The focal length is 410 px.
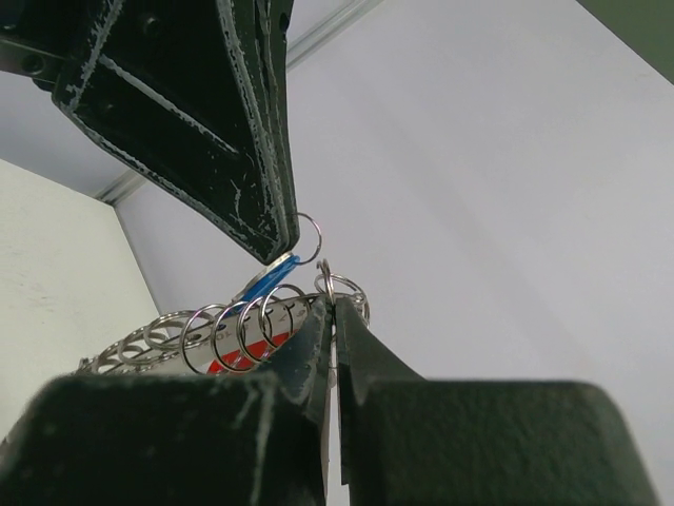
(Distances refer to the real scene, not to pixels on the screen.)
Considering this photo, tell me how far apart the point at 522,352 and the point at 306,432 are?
633mm

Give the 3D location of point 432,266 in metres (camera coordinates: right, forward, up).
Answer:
(0.153, 0.669, -0.017)

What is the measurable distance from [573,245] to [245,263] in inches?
21.59

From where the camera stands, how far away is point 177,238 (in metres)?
0.813

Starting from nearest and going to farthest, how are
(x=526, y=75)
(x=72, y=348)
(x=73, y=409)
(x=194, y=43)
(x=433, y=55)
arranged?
(x=73, y=409)
(x=194, y=43)
(x=72, y=348)
(x=526, y=75)
(x=433, y=55)

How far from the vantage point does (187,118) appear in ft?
0.425

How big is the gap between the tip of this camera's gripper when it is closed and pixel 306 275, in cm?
57.5

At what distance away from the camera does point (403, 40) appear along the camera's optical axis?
77.1 cm

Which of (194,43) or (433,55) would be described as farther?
(433,55)

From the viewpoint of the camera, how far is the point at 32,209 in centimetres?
62.5

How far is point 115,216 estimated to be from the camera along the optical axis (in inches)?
32.51

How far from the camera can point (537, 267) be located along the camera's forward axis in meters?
0.626

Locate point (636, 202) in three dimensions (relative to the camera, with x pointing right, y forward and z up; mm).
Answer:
(447, 608, 79)

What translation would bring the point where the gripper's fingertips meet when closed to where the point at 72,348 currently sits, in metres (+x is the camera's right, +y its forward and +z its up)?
(-0.346, 0.380, -0.103)

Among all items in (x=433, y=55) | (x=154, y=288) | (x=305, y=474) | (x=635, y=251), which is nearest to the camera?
(x=305, y=474)

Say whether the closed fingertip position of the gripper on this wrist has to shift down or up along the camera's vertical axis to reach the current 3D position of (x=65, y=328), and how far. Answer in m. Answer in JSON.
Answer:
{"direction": "down", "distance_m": 0.079}

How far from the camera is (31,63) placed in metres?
0.119

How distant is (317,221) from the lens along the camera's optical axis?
29.07 inches

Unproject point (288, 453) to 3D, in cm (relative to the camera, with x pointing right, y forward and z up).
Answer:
(-0.5, 4.4, -2.1)

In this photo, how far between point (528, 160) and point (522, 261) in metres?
0.169

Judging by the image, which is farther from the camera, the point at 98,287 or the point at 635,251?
the point at 98,287

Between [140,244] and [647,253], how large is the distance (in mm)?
888

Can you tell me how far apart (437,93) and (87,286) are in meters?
0.666

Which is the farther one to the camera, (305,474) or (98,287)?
(98,287)

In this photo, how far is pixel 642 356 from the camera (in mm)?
564

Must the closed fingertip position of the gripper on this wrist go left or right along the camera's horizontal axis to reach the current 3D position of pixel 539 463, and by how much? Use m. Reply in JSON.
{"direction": "right", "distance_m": 0.016}

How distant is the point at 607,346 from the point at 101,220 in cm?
87.9
